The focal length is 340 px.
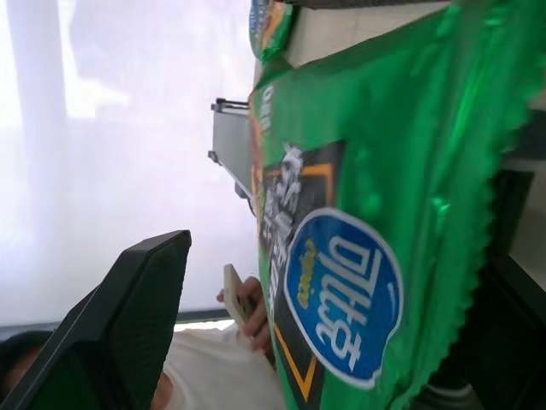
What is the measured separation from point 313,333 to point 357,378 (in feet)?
0.061

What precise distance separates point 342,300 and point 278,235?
38 millimetres

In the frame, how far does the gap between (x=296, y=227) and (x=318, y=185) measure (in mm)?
15

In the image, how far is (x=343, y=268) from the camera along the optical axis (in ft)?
0.253

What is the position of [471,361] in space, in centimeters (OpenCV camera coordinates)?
(4.4, 3.5, 7.3)

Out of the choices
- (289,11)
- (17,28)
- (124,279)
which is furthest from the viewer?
(17,28)

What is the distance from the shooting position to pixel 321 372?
87 millimetres

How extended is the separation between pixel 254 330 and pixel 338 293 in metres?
0.541

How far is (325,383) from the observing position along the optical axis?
86mm

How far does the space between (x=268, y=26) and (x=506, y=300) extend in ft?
1.559

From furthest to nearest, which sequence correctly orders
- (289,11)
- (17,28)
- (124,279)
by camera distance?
(17,28) → (289,11) → (124,279)

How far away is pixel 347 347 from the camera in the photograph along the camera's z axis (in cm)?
7.7

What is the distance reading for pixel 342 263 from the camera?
0.077 meters

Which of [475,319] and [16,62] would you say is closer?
[475,319]

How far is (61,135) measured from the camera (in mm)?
819

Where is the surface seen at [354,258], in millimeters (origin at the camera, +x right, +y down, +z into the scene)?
(18, 12, 75)

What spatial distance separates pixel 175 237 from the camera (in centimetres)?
9.3

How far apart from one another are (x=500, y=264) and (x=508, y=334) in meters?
0.014

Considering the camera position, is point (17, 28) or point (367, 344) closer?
point (367, 344)

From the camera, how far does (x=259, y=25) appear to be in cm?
49.2

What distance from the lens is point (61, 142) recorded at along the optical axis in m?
0.823

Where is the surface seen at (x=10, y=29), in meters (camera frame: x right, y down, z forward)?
(-0.584, -0.392, 0.732)
